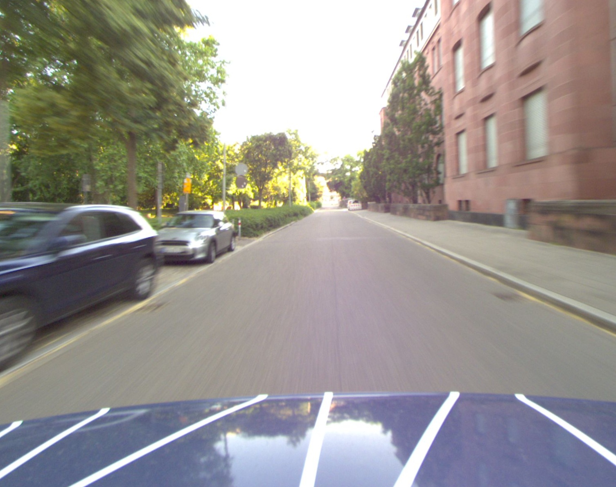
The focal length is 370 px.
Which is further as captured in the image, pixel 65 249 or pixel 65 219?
pixel 65 219

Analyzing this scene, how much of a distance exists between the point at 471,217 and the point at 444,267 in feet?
30.6

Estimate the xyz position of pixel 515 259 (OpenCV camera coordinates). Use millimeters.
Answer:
(4959, 372, 8688)

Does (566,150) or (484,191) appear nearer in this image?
(566,150)

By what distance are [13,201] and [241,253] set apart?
46.6 metres

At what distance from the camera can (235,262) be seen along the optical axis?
1141 centimetres

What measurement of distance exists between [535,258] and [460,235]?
565cm

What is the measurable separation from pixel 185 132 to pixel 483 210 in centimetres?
1361

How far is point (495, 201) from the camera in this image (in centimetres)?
1474

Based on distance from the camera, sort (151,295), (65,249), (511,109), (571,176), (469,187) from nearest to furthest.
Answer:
(65,249), (151,295), (571,176), (511,109), (469,187)

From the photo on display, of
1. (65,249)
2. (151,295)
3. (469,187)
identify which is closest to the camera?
(65,249)

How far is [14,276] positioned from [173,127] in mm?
11395

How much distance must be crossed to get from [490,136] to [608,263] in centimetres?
983

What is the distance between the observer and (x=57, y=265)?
469 centimetres

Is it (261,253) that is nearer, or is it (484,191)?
(261,253)

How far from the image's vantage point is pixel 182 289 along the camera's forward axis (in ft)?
27.1

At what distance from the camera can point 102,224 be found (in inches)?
227

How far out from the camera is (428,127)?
2444 centimetres

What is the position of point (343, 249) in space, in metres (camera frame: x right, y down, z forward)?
(1.27, 0.15, 12.93)

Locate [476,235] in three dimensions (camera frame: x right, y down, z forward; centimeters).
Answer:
(627, -33, 1351)

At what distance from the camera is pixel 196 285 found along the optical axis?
27.7 feet

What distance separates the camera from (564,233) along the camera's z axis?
886 cm

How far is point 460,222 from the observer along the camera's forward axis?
742 inches
